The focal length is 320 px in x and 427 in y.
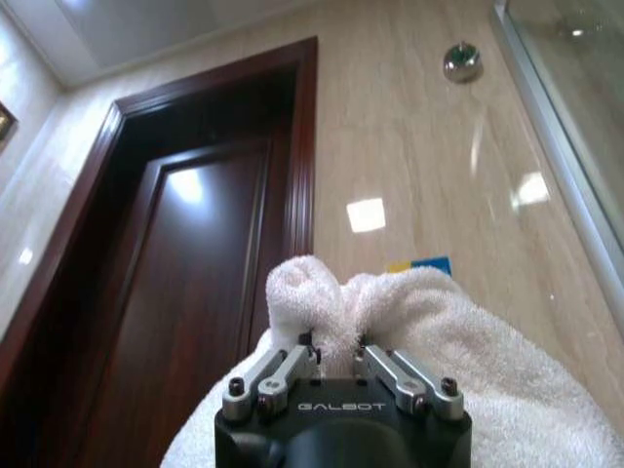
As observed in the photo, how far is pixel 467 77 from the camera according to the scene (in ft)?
2.223

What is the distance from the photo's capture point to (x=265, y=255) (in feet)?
2.461

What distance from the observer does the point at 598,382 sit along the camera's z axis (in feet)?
1.326

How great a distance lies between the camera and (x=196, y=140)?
1.000 meters
